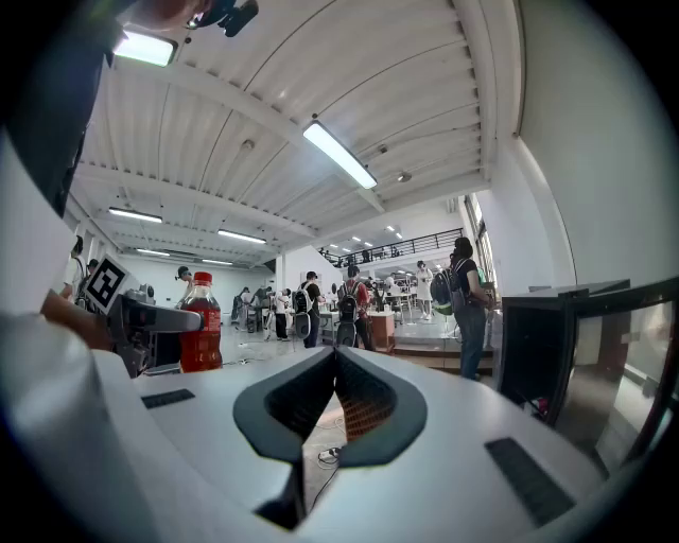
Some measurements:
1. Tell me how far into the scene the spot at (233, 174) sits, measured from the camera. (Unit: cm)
191.3
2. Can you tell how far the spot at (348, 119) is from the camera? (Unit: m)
1.322
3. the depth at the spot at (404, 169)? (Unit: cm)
207.4
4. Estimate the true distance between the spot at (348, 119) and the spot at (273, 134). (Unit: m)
0.848
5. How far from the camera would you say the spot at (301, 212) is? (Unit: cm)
322.1
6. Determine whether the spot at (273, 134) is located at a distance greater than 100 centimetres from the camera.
yes
